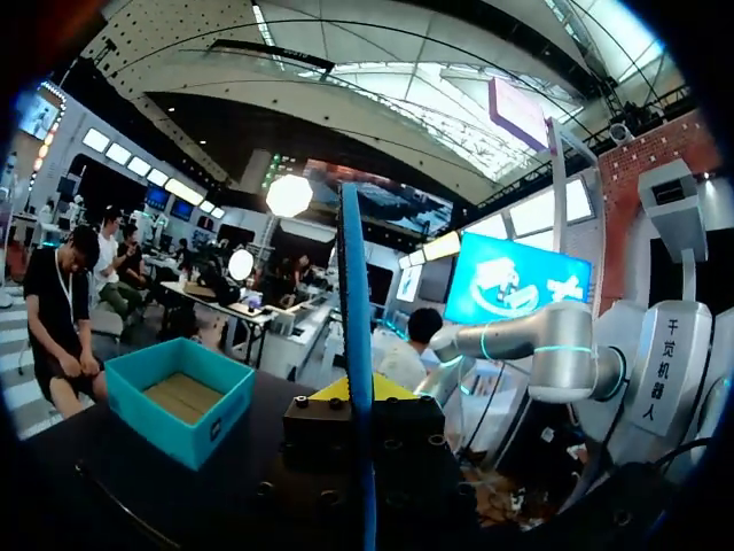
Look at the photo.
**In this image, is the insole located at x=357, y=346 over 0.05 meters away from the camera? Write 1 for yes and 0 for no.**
1

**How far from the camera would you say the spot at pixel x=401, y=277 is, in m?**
6.96 meters.

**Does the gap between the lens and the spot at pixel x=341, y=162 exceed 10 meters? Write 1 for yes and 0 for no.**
0

